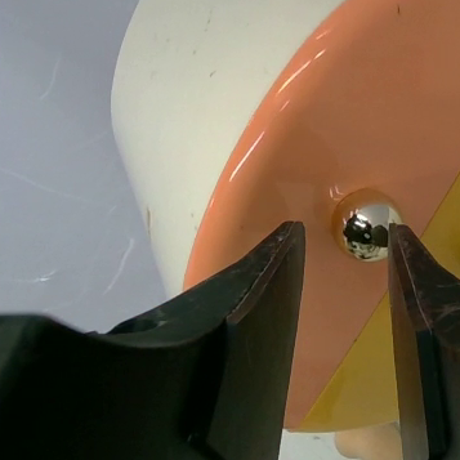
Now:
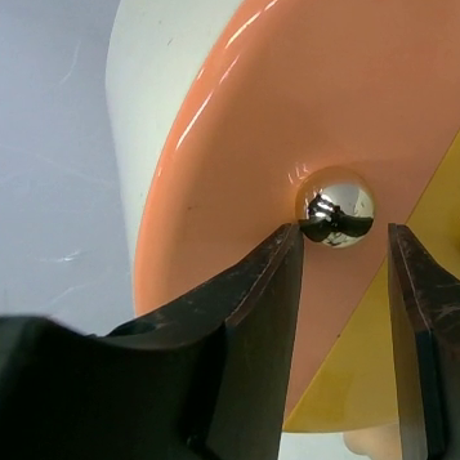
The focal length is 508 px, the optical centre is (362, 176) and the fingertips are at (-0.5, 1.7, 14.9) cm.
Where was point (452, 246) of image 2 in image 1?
[458, 257]
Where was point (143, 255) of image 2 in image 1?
[196, 271]
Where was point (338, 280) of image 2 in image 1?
[357, 286]
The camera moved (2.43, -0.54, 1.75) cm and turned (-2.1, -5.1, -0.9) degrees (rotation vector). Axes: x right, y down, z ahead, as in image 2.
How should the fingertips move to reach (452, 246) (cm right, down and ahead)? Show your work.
In image 1: (458, 257)
Lens distortion: small
Without the rotation = (458, 257) rotated by (2.1, 5.1, 0.9) degrees = (504, 241)
Disparity in x = 504 − 452 = 52 px
Pixels from centre = 504 − 362 = 142 px
Depth = (focal length × move right − pixels from centre × move ahead) / disparity = (508 × 2.43 − 142 × 1.75) / 52 = (1234.44 − 248.5) / 52 = 985.94 / 52 = 19.0 cm
Right of the camera = (x − centre x) × depth / focal length = (452 − 362) × 19.0 / 508 = 3.4 cm
Down from the camera = (y − centre y) × depth / focal length = (246 − 176) × 19.0 / 508 = 2.6 cm
Offset = (right, down, depth) − fingertips = (3.4, 2.6, 19.0) − (-0.5, 1.7, 14.9) = (3.9, 0.9, 4.1) cm
Would the fingertips close on that exact spot? no
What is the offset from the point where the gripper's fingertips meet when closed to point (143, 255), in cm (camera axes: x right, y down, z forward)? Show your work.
In image 1: (196, 271)
Lens distortion: small
Without the rotation = (196, 271) rotated by (2.1, 5.1, 0.9) degrees = (244, 248)
Disparity in x = 244 − 143 = 101 px
Pixels from centre = 244 − 362 = -118 px
Depth = (focal length × move right − pixels from centre × move ahead) / disparity = (508 × 2.43 − (-118) × 1.75) / 101 = (1234.44 − (-206.5)) / 101 = 1440.94 / 101 = 14.3 cm
Right of the camera = (x − centre x) × depth / focal length = (143 − 362) × 14.3 / 508 = -6.2 cm
Down from the camera = (y − centre y) × depth / focal length = (255 − 176) × 14.3 / 508 = 2.2 cm
Offset = (right, down, depth) − fingertips = (-6.2, 2.2, 14.3) − (-0.5, 1.7, 14.9) = (-5.7, 0.5, -0.6) cm
Would the fingertips close on that exact spot? no
